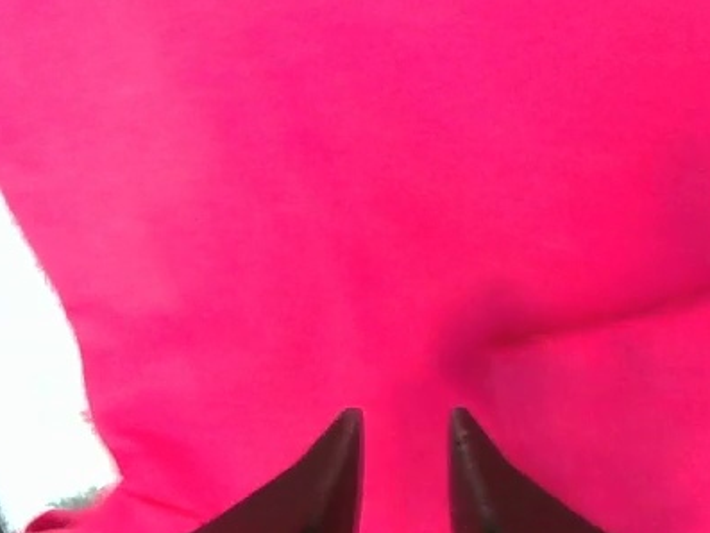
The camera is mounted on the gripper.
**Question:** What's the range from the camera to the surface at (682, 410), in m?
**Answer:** ~0.150 metres

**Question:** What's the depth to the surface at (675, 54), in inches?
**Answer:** ~5.5 inches

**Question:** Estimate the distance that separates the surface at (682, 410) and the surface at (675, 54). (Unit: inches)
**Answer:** ~3.0 inches

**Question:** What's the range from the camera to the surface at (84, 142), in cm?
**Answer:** ~21.9 centimetres

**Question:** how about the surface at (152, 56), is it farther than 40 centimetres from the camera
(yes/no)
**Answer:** No

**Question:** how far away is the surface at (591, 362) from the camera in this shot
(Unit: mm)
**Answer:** ~159 millimetres

